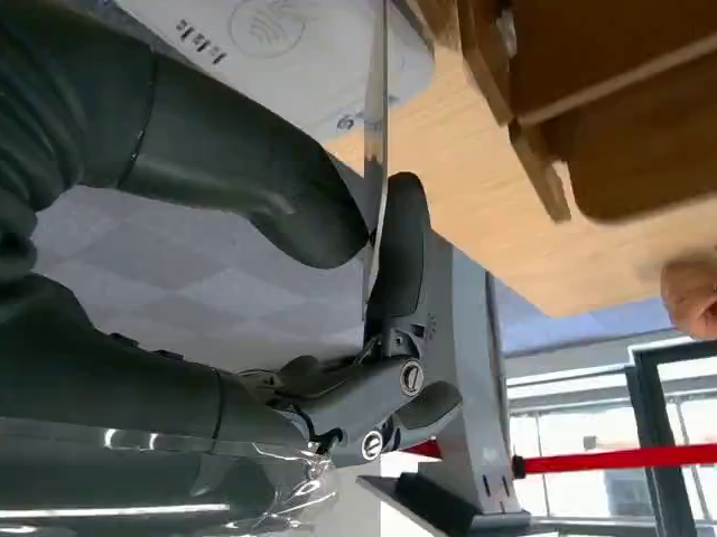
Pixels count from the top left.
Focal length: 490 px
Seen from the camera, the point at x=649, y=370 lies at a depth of 325.7 centimeters.
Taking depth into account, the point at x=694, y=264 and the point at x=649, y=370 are 334.6 centimeters apart.
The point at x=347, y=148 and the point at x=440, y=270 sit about 112.5 centimeters from each other.
